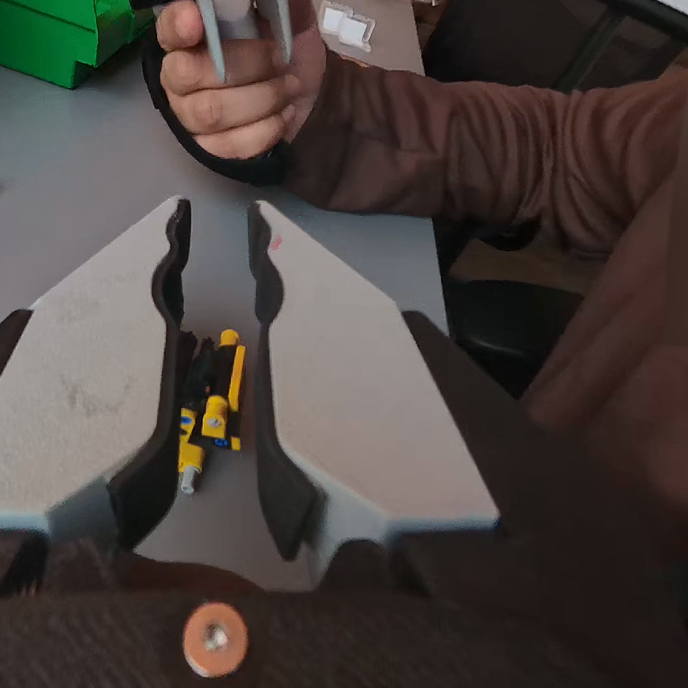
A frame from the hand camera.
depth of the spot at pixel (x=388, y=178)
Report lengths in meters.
0.366

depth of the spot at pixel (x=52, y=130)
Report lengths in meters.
0.303

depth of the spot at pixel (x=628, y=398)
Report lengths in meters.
0.307

